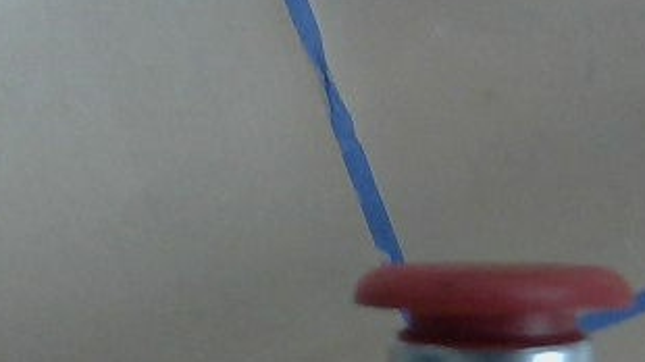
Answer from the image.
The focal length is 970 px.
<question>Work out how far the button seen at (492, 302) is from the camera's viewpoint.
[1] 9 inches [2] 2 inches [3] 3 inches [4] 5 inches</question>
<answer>[4]</answer>
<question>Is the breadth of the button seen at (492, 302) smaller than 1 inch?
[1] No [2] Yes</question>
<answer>[2]</answer>
